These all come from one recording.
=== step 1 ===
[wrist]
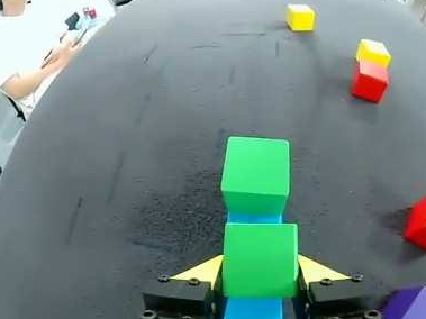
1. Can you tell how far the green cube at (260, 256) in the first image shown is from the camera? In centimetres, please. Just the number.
8.5
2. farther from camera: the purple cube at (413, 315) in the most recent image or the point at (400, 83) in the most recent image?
point at (400, 83) in the most recent image
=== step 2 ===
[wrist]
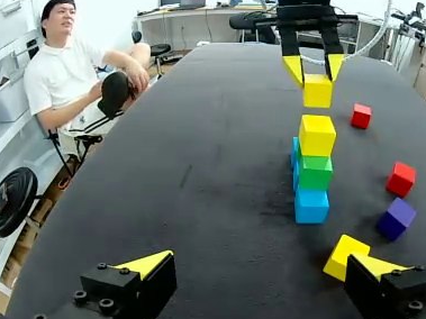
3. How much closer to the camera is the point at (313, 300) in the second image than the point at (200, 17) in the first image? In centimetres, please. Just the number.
16.2
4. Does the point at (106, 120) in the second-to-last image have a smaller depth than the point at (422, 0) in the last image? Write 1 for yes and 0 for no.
1
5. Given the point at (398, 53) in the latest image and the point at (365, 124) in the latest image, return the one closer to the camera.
point at (365, 124) in the latest image
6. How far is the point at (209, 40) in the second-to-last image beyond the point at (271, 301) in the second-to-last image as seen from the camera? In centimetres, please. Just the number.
18.5
